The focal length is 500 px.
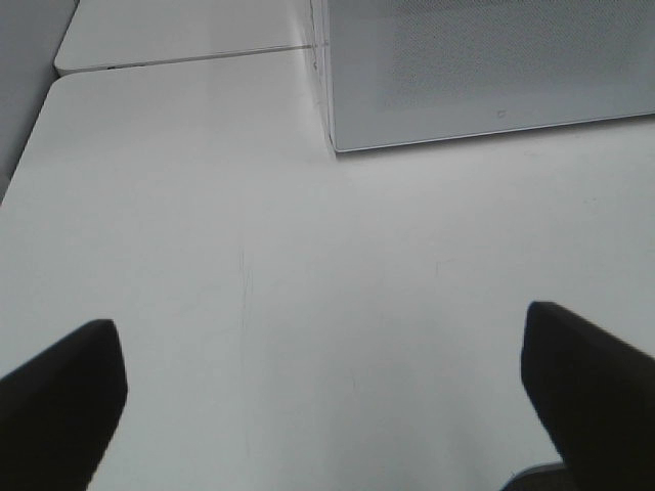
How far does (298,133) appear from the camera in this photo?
56.4 centimetres

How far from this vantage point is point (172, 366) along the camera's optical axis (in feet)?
1.280

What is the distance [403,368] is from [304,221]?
0.169 meters

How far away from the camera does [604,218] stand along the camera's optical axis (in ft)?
1.471

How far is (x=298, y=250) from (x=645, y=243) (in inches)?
11.55

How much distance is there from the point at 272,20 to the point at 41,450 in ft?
2.395

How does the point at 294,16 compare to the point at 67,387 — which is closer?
the point at 67,387

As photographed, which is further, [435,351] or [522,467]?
[435,351]

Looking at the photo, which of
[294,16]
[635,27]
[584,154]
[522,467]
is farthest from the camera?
[294,16]

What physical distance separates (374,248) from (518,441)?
0.186 meters

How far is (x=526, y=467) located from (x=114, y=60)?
675mm

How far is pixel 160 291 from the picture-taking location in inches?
17.22

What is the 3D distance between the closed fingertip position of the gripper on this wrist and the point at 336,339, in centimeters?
28.0

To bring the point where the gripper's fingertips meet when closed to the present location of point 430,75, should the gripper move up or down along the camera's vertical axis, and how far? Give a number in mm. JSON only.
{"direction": "up", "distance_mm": 163}

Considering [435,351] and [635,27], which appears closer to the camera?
[435,351]

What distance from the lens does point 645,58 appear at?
0.456 m

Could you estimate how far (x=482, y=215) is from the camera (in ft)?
1.513

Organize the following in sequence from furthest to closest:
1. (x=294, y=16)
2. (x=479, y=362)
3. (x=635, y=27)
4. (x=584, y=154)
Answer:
(x=294, y=16)
(x=584, y=154)
(x=635, y=27)
(x=479, y=362)

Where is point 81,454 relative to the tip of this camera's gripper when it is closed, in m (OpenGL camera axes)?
(-0.048, -0.014, 0.020)

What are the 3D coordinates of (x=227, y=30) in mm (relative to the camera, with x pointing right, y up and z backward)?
(-141, 277, -730)

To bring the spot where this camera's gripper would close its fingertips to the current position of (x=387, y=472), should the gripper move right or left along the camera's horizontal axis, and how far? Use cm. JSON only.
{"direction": "right", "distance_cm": 4.0}

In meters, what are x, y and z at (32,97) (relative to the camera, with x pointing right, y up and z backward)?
(-0.368, 0.158, -0.640)

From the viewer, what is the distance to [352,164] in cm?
52.2

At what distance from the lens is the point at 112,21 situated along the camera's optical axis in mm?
772

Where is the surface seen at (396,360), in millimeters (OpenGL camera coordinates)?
(53, -103, -379)

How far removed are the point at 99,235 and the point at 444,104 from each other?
0.350 m

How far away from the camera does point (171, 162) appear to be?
54.9cm
